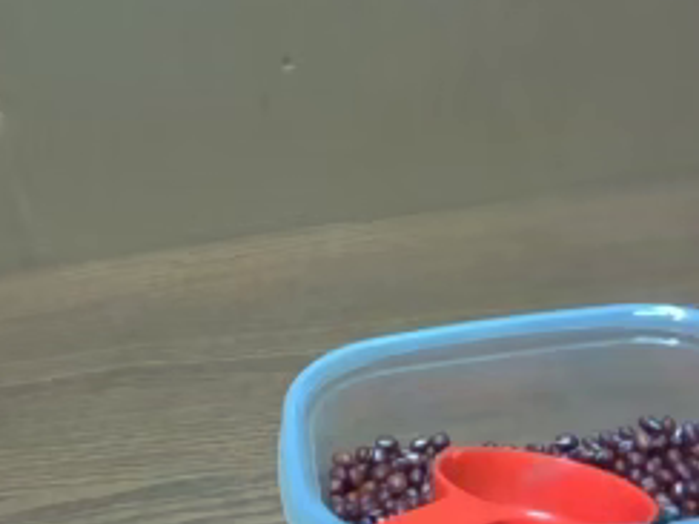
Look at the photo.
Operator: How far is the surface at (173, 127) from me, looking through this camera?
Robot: 59.7 cm
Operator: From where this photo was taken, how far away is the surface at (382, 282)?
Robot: 55.4 cm
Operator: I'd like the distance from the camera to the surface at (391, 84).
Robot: 60.0 cm
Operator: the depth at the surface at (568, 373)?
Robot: 36.3 cm
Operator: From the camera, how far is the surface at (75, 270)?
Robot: 61.6 cm
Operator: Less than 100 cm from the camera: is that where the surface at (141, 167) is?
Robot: yep
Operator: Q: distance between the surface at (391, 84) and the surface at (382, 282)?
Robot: 13.1 cm
